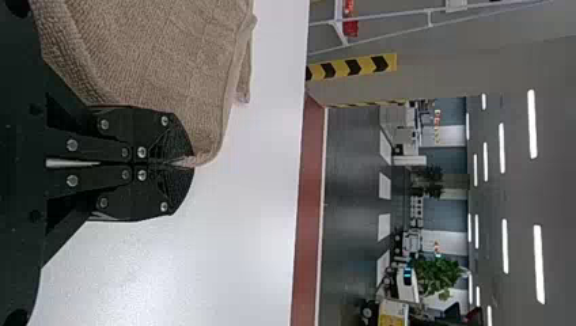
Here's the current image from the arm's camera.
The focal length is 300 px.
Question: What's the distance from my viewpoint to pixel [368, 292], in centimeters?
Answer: 536.7 cm

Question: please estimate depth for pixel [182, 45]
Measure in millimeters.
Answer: 264 mm

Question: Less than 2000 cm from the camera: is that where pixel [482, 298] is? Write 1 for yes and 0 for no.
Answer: 1

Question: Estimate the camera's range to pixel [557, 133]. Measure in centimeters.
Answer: 428.6 cm

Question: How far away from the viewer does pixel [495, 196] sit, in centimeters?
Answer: 816.1 cm

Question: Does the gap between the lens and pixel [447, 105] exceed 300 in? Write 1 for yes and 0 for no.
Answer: 1

